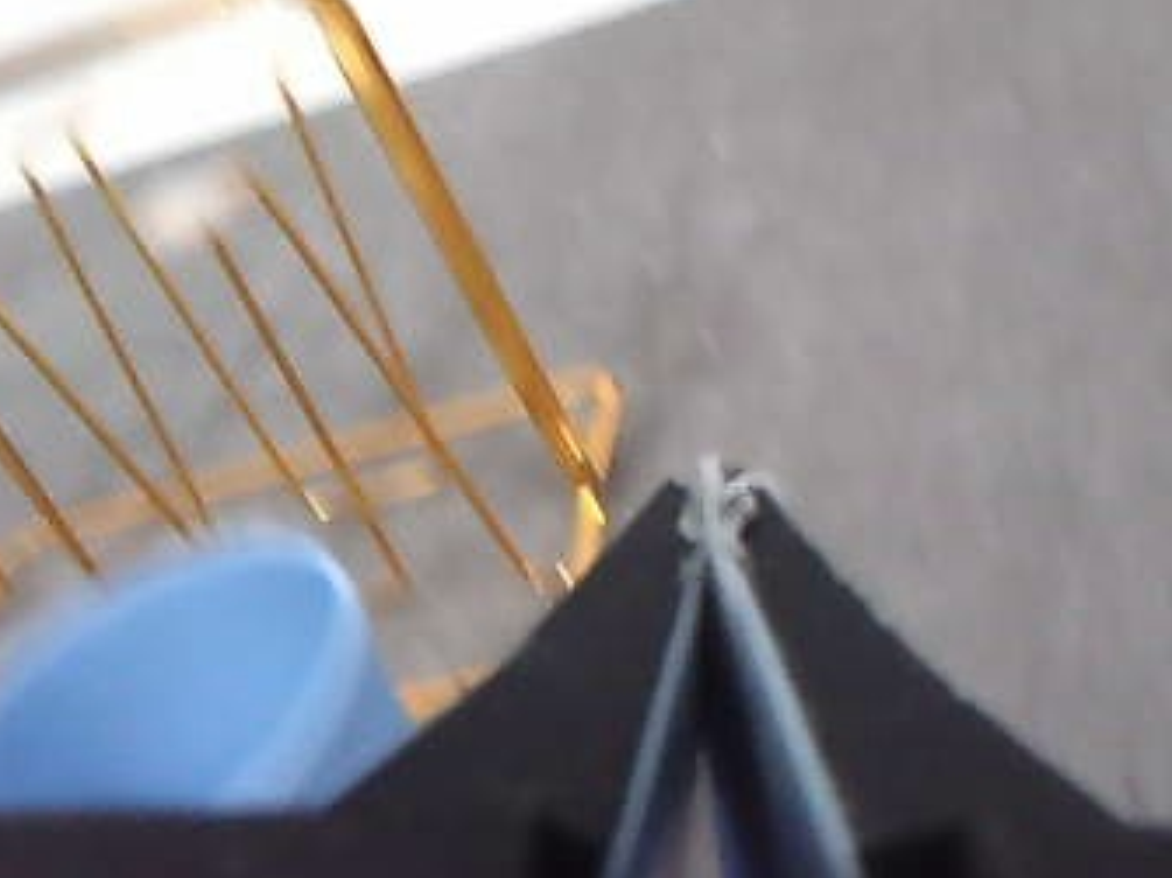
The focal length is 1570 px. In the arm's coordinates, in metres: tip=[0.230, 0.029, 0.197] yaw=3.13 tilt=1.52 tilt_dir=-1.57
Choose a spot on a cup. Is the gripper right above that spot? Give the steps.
Cup: pixel (152, 694)
Going straight down, the gripper lands: below the image
Offset right in the image ≈ -0.148 m
Offset up in the image ≈ 0.141 m
Image right, in the arm's axes = (cos(yaw), sin(yaw)) = (cos(3.13), sin(3.13)) = (-1.000, 0.012)
Image up, in the arm's axes = (-sin(yaw), cos(yaw)) = (-0.012, -1.000)
Move = offset right × image right + offset up × image up = -0.148 × (-1.000, 0.012) + 0.141 × (-0.012, -1.000) = (0.146, -0.143) m
Goal = tip + move = (0.230, 0.029) + (0.146, -0.143) = (0.376, -0.114) m
Length of the move = √(0.146² + (-0.143)²) = 0.204 m
Lined up (within 0.02 m)? 0.204 ≥ 0.02, so no
